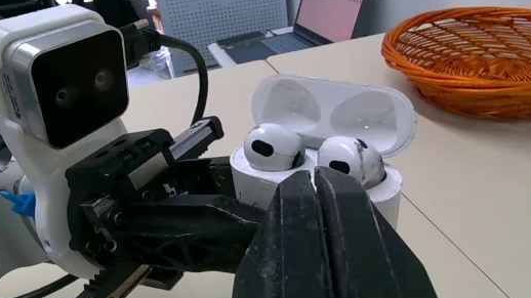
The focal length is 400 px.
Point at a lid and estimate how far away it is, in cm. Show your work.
Location: (315, 108)
Endpoints: (252, 105), (415, 126)
Size in pixels = √((415 − 252)² + (126 − 105)²) = 164 px
True size ≈ 5.6 cm
Distance from the camera = focal length × true size ÷ size in pixels = 400 × 5.6 ÷ 164 = 13.7 cm
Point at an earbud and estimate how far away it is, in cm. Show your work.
Location: (274, 149)
Endpoints: (244, 147), (303, 147)
Size in pixels = 303 − 244 = 59 px
True size ≈ 2.0 cm
Distance from the camera = focal length × true size ÷ size in pixels = 400 × 2.0 ÷ 59 = 13.6 cm
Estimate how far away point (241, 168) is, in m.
0.131
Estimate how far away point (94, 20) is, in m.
0.162
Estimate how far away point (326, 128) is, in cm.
13.9
